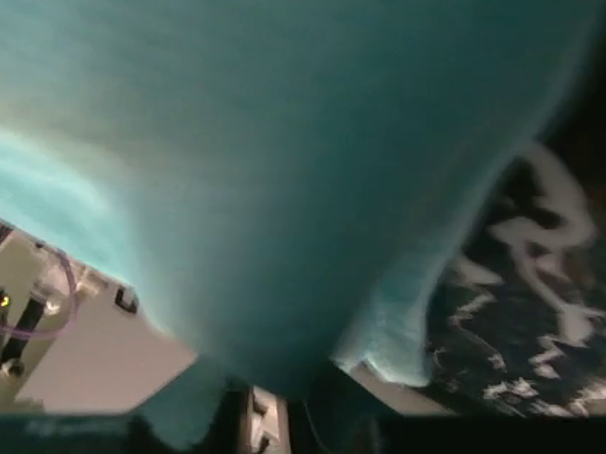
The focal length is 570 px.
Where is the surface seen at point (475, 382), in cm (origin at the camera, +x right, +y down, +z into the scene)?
(4.6, 4.1, 15.2)

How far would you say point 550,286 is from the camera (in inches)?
3.02

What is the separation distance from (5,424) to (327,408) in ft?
0.18

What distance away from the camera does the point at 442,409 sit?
220 mm

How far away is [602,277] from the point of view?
0.07m

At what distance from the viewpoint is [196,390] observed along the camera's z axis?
87 mm

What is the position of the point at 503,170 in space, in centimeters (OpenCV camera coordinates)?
(2.0, -0.6, 5.9)

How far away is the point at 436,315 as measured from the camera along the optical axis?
11.6cm

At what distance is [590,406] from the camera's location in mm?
116

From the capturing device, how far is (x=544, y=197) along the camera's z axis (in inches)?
2.34

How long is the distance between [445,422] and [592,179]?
3.0 centimetres

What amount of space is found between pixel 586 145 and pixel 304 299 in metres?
0.05

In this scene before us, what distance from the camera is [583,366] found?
9.7cm

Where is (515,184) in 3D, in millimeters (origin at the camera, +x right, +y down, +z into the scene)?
(22, -4, 60)

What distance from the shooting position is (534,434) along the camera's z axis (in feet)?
0.11
